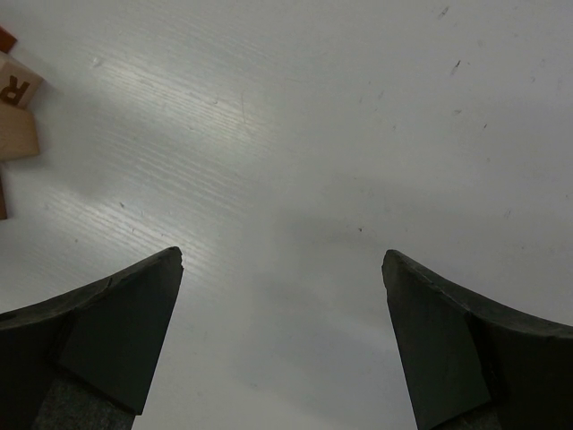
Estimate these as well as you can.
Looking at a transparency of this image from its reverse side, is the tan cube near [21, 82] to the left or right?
right
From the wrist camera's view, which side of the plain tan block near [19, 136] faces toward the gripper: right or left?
right
